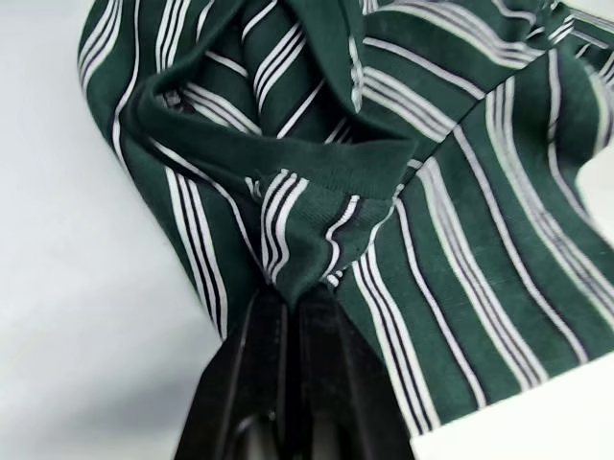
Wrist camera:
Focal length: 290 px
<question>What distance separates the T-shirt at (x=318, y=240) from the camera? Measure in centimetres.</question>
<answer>around 8.4 cm</answer>
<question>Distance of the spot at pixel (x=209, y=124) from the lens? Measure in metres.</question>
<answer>around 0.109 m</answer>
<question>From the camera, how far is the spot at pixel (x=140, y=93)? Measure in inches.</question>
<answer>around 4.9 in</answer>
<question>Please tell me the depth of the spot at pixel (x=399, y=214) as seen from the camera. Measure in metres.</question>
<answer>around 0.118 m</answer>
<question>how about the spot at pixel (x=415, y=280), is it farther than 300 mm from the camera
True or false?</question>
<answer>false</answer>
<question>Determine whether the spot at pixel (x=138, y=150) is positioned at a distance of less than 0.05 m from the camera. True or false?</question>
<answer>false</answer>
